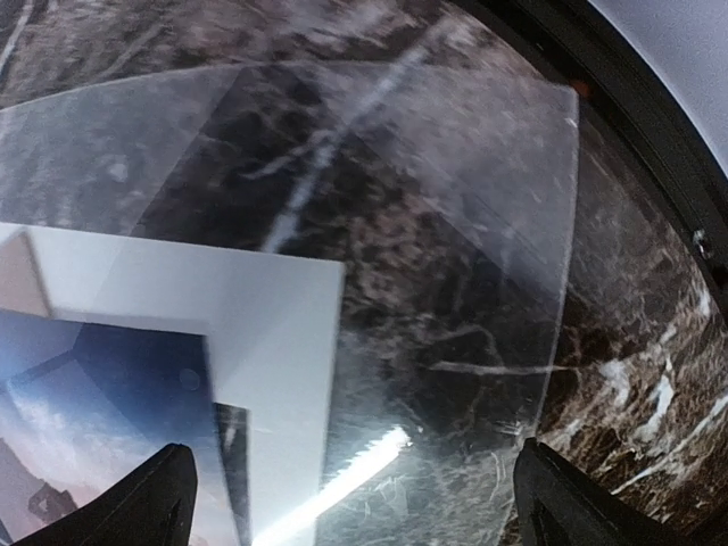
How much distance separates the camera from the surface at x=404, y=377? Measure in cm.
Answer:
10.8 centimetres
How far back from the lens is the surface at x=386, y=416? Measure in cm.
Answer:
11.1 centimetres
Give me the direct distance from the surface at x=127, y=174 to the surface at x=386, y=416. Measure in cm.
Answer:
10.9 centimetres
